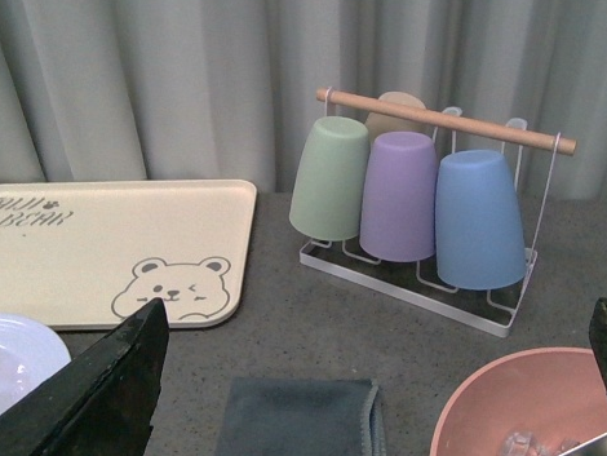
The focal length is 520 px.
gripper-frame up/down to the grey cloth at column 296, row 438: Down 10.9 inches
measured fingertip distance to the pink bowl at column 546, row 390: 11.6 inches
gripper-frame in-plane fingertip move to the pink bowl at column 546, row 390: Right 5.4 inches, then down 8.3 inches
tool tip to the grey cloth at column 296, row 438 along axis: 6.4 inches
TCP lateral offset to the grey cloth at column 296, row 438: Left 1.2 inches
